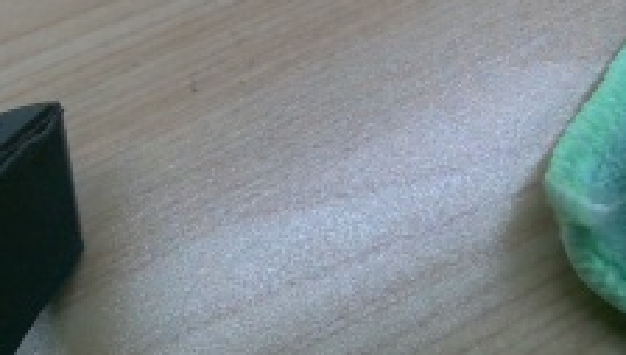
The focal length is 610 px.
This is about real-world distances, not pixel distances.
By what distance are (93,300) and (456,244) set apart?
2.27 inches

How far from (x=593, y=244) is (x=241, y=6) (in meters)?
0.07

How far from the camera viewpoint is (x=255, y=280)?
0.315 feet

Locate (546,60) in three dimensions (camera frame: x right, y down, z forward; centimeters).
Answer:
(4.3, -2.2, 11.0)

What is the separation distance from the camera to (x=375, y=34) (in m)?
0.11

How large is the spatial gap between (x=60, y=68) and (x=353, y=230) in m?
0.06

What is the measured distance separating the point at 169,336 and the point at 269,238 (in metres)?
0.02

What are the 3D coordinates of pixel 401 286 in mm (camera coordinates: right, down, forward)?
(14, 17, 96)

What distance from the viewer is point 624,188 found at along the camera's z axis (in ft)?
0.29

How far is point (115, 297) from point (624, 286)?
0.07m

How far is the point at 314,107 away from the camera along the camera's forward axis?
0.11 metres

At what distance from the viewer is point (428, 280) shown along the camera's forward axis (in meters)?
0.10

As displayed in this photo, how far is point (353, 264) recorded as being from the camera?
97mm

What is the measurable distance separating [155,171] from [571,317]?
0.07 m

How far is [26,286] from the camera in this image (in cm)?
7.6

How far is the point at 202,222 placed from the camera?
9.9cm

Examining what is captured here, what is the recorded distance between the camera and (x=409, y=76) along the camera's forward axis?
0.11 meters

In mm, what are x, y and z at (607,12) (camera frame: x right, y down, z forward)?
(57, -32, 114)
